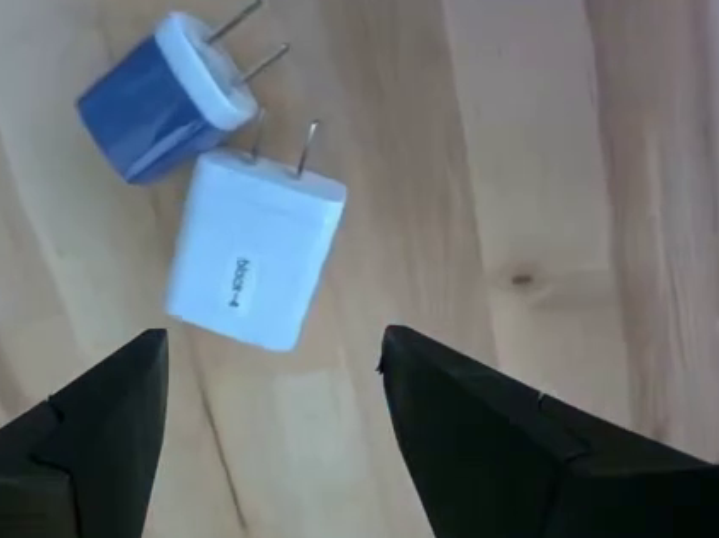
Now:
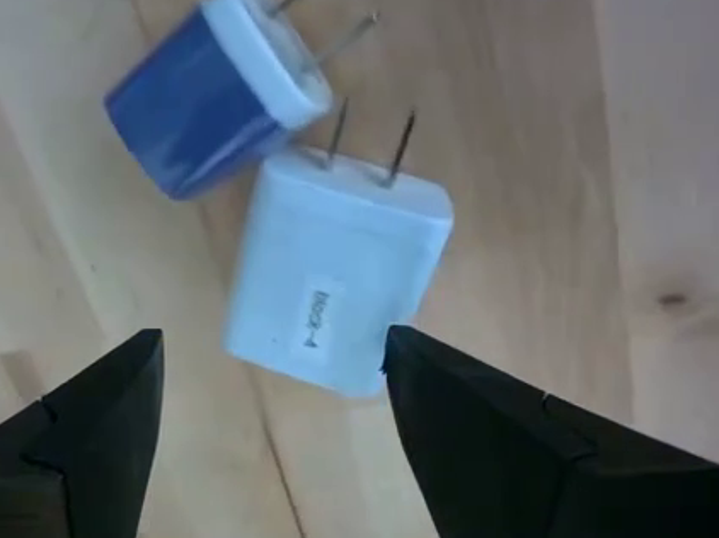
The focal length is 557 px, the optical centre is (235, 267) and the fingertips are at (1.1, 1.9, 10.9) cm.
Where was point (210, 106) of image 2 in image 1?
[162, 110]
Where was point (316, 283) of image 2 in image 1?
[240, 253]
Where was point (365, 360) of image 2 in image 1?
[280, 318]
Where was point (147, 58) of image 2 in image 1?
[111, 70]
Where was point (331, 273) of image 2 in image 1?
[253, 245]
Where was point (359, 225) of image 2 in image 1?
[274, 206]
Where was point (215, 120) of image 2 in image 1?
[164, 121]
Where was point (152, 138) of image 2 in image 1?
[116, 134]
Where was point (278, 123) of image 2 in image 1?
[212, 125]
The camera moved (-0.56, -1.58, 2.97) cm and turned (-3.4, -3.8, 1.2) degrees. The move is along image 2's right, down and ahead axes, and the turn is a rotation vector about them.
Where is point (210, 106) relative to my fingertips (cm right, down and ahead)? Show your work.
Same point in image 1: (162, 110)
Lens distortion: small
With the camera's turn undone = (162, 110) rotated by (3.4, 3.8, -1.2) degrees = (195, 76)
Shift in y = 76 - 106 = -30 px
Pixels from centre = 76 - 267 = -191 px
Depth = (focal length × move down - pixels from centre × move ahead) / shift = (557 × (-1.58) - (-191) × 2.97) / (-30) = (-880.06 - (-567.27)) / (-30) = -312.79 / (-30) = 10.4 cm
Right of the camera = (x - centre x) × depth / focal length = (210 - 235) × 10.4 / 557 = -0.5 cm
Down from the camera = (y - centre y) × depth / focal length = (106 - 267) × 10.4 / 557 = -3.0 cm
Offset = (right, down, depth) - fingertips = (-0.5, -3.0, 10.4) - (1.1, 1.9, 10.9) = (-1.6, -4.9, -0.5) cm
Between the fingers? no
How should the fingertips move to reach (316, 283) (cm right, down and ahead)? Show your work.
Same point in image 1: (240, 253)
Lens distortion: small
With the camera's turn undone = (240, 253) rotated by (3.4, 3.8, -1.2) degrees = (276, 219)
Shift in y = 219 - 283 = -64 px
Pixels from centre = 219 - 267 = -48 px
Depth = (focal length × move down - pixels from centre × move ahead) / shift = (557 × (-1.58) - (-48) × 2.97) / (-64) = (-880.06 - (-142.56)) / (-64) = -737.5 / (-64) = 11.5 cm
Right of the camera = (x - centre x) × depth / focal length = (316 - 235) × 11.5 / 557 = 1.7 cm
Down from the camera = (y - centre y) × depth / focal length = (283 - 267) × 11.5 / 557 = 0.3 cm
Offset = (right, down, depth) - fingertips = (1.7, 0.3, 11.5) - (1.1, 1.9, 10.9) = (0.6, -1.6, 0.6) cm
Between the fingers? maybe
